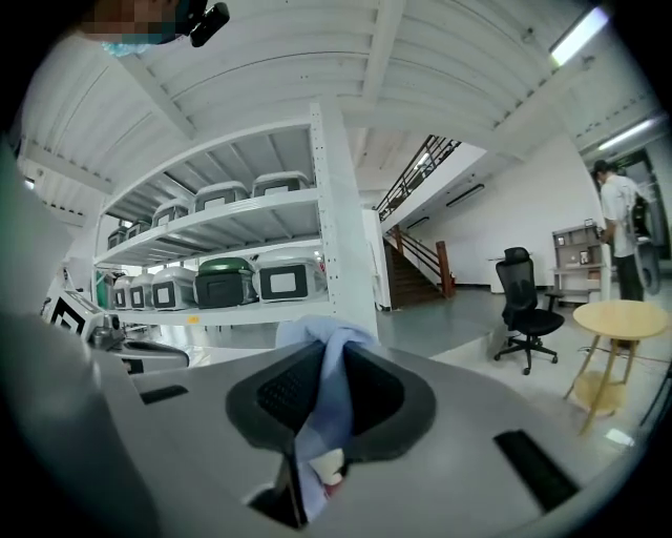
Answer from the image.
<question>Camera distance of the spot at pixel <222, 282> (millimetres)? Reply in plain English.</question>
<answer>The spot at pixel <222, 282> appears at a camera distance of 662 mm.</answer>
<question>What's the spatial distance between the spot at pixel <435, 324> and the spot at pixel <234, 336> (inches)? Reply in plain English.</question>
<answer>A straight line from the spot at pixel <435, 324> to the spot at pixel <234, 336> would be 128.0 in long.</answer>
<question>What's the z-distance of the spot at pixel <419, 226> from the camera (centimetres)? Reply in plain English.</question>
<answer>The camera is separated from the spot at pixel <419, 226> by 546.5 cm.</answer>
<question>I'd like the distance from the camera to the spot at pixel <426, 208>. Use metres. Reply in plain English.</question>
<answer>The estimated depth of the spot at pixel <426, 208> from the camera is 4.337 m.</answer>
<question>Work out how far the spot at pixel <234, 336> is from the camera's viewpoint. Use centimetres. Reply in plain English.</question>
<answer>The distance between the lens and the spot at pixel <234, 336> is 243.2 cm.</answer>
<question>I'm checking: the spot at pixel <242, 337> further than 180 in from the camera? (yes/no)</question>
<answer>No.</answer>
